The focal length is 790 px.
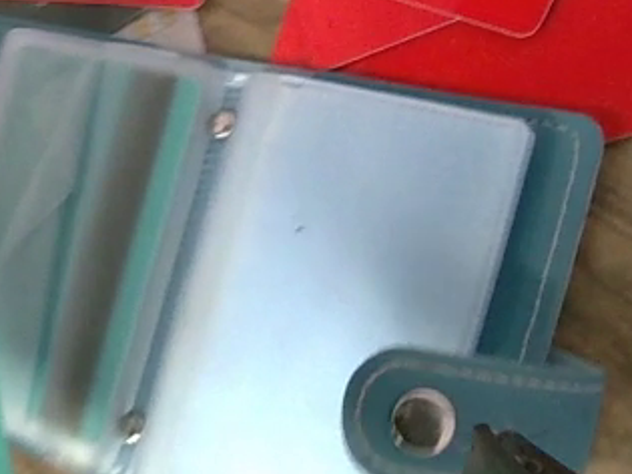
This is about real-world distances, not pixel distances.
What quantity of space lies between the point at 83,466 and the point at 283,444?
0.171ft

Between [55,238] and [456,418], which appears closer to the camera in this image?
[456,418]

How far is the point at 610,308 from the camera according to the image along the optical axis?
147mm

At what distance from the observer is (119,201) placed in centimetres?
17.5

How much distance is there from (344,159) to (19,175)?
0.274 ft

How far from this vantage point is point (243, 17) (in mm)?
182

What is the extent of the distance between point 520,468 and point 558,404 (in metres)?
0.044

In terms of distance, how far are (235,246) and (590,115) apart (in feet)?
0.238

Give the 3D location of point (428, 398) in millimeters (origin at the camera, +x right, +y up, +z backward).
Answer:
(17, -24, -124)

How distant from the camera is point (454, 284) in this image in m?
0.145

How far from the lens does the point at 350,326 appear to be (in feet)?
0.497

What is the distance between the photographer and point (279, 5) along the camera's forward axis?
0.179 meters

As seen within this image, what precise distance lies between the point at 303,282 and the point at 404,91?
0.043m

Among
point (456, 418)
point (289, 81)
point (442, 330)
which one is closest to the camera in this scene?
point (456, 418)

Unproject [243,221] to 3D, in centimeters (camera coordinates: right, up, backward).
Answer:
(-1.5, 0.3, -16.4)

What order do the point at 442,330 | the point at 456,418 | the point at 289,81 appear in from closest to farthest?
the point at 456,418 → the point at 442,330 → the point at 289,81

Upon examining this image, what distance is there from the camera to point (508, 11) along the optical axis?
155mm

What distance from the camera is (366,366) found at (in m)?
0.124

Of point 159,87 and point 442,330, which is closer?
point 442,330

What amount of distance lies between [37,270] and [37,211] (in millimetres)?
14

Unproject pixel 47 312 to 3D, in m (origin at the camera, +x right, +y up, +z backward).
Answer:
(-0.063, -0.018, -0.179)

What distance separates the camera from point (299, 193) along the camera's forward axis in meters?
0.159

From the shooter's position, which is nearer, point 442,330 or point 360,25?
point 442,330
